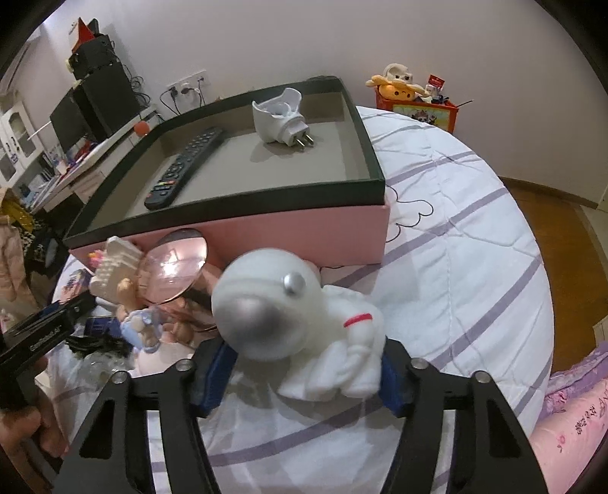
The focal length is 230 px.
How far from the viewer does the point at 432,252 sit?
0.13 metres

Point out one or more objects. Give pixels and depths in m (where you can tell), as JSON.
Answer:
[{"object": "round table", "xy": [475, 243], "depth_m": 0.127}, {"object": "toy box", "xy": [414, 106], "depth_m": 0.671}, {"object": "rose-gold mirror", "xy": [175, 272]}]

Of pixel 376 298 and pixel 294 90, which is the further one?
pixel 294 90

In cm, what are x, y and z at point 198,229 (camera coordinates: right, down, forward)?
(-5.3, -1.7, 11.5)

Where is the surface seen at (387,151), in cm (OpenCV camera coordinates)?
(8.4, -10.6, 19.9)

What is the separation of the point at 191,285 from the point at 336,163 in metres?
0.16

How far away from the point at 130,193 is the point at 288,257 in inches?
10.70

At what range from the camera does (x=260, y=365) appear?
4.43 inches

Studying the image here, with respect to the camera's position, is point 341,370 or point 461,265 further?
point 461,265

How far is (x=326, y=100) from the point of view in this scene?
246 mm

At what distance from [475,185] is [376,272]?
13.4 cm

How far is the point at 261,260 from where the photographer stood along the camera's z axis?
85 millimetres

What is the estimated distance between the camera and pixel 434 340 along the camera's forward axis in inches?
4.02

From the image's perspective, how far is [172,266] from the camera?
0.10 metres

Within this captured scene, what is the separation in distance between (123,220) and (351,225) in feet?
0.45

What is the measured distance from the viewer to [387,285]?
4.97 inches

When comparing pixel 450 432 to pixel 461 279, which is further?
pixel 461 279

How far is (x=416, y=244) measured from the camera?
138mm
